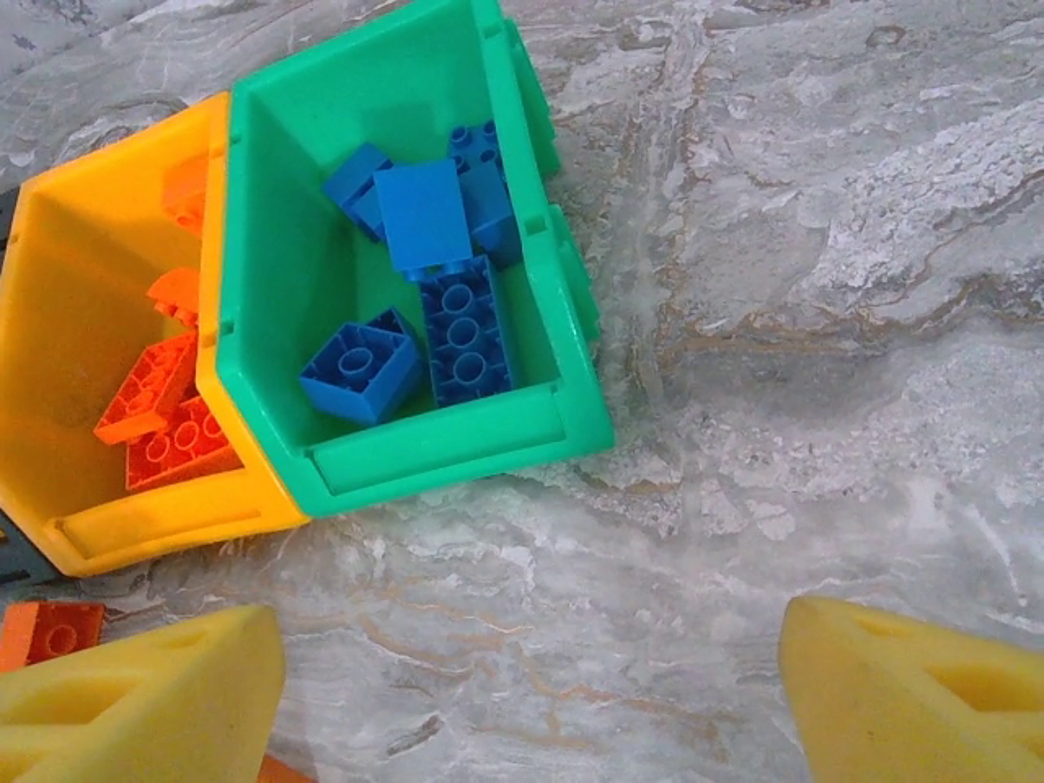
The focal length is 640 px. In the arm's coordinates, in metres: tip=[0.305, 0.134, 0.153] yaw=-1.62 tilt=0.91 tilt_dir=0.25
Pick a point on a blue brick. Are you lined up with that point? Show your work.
Blue brick: at (364, 374)
Spot straight below the gripper: (677, 650)
Offset right in the image ≈ -0.094 m
Offset up in the image ≈ 0.094 m
Image right, in the arm's axes = (cos(yaw), sin(yaw)) = (cos(-1.62), sin(-1.62)) = (-0.049, -0.999)
Image up, in the arm's axes = (-sin(yaw), cos(yaw)) = (0.999, -0.049)
Move = offset right × image right + offset up × image up = -0.094 × (-0.049, -0.999) + 0.094 × (0.999, -0.049) = (0.099, 0.089) m
Target = tip + move = (0.305, 0.134) + (0.099, 0.089) = (0.404, 0.223) m
Length of the move = √(0.099² + 0.089²) = 0.133 m
Lined up (within 0.02 m)? 0.133 ≥ 0.02, so no
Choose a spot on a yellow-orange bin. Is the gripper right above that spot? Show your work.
Yellow-orange bin: at (92, 240)
Spot straight below the gripper: (677, 650)
Offset right in the image ≈ -0.255 m
Offset up in the image ≈ 0.192 m
Image right, in the arm's axes = (cos(yaw), sin(yaw)) = (cos(-1.62), sin(-1.62)) = (-0.049, -0.999)
Image up, in the arm's axes = (-sin(yaw), cos(yaw)) = (0.999, -0.049)
Move = offset right × image right + offset up × image up = -0.255 × (-0.049, -0.999) + 0.192 × (0.999, -0.049) = (0.204, 0.245) m
Target = tip + move = (0.305, 0.134) + (0.204, 0.245) = (0.509, 0.379) m
Length of the move = √(0.204² + 0.245²) = 0.319 m
Lined up (within 0.02 m)? 0.319 ≥ 0.02, so no
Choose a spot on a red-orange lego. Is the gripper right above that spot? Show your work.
Red-orange lego: at (160, 376)
Spot straight below the gripper: (677, 650)
Offset right in the image ≈ -0.219 m
Offset up in the image ≈ 0.122 m
Image right, in the arm's axes = (cos(yaw), sin(yaw)) = (cos(-1.62), sin(-1.62)) = (-0.049, -0.999)
Image up, in the arm's axes = (-sin(yaw), cos(yaw)) = (0.999, -0.049)
Move = offset right × image right + offset up × image up = -0.219 × (-0.049, -0.999) + 0.122 × (0.999, -0.049) = (0.133, 0.213) m
Target = tip + move = (0.305, 0.134) + (0.133, 0.213) = (0.438, 0.347) m
Length of the move = √(0.133² + 0.213²) = 0.251 m
Lined up (within 0.02 m)? 0.251 ≥ 0.02, so no
